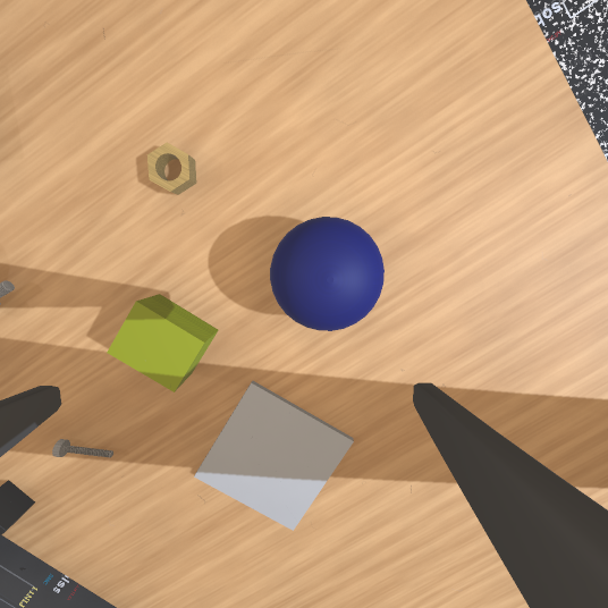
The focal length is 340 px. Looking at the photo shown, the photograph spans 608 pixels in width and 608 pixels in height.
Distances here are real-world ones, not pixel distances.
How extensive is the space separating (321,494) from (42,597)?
0.22 metres

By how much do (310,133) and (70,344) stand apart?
223 millimetres

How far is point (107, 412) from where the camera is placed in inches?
9.87

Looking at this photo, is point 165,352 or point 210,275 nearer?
point 165,352

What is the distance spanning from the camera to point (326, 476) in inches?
9.90

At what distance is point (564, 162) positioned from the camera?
218mm

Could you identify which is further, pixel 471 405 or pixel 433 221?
pixel 471 405

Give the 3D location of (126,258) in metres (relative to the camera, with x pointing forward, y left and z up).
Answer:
(0.232, 0.123, 0.032)

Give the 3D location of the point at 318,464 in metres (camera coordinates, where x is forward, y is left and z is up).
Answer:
(0.250, -0.010, -0.119)

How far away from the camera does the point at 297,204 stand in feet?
0.74

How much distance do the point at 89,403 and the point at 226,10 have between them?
28.2 centimetres

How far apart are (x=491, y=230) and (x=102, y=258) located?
0.27 m

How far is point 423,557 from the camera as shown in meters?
0.27

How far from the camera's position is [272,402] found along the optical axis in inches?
9.54

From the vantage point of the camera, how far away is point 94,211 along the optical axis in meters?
0.23

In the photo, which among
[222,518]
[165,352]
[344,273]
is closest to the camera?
[344,273]

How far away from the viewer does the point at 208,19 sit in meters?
0.21
